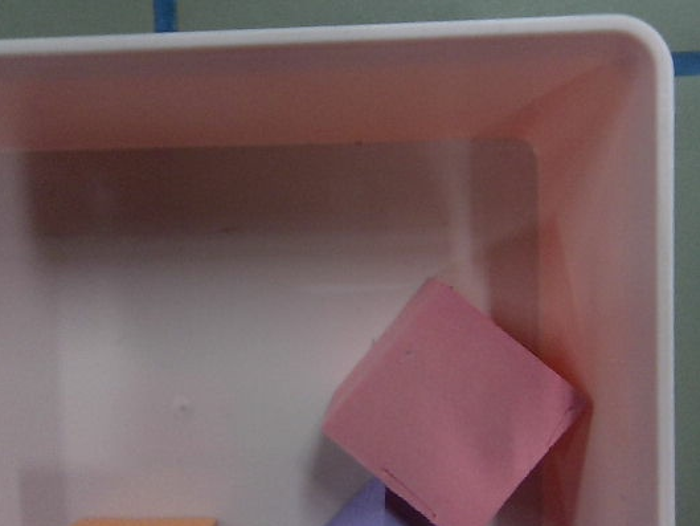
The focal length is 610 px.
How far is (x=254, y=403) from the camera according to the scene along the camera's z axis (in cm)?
26.3

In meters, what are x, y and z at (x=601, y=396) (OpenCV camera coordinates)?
(0.080, 0.042, 0.191)

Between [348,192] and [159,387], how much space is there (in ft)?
0.382

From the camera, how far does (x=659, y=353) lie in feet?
0.503

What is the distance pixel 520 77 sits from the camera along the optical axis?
18.4 cm

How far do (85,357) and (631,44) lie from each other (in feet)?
0.784

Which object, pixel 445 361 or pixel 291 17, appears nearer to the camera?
pixel 445 361

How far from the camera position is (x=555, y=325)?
239 mm

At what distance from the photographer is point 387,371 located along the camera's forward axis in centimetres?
19.9

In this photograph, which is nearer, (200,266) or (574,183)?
(574,183)

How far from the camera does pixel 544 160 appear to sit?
0.249 meters

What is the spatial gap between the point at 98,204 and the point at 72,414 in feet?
0.299

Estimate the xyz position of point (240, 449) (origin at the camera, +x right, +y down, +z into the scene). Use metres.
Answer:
(-0.047, 0.080, 0.264)

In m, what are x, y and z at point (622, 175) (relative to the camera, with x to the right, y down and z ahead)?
(0.079, -0.025, 0.173)

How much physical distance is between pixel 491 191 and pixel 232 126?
0.355 ft

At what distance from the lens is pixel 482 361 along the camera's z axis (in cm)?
19.7

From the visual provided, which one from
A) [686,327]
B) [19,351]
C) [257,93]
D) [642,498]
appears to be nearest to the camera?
[642,498]

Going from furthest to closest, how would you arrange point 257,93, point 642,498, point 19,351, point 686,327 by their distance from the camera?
point 19,351
point 686,327
point 257,93
point 642,498

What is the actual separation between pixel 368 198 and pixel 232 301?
73mm

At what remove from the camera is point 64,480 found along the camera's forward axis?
27.0 centimetres

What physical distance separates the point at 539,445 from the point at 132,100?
0.174 meters

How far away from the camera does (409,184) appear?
0.257 metres

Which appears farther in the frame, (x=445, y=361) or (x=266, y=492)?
(x=266, y=492)
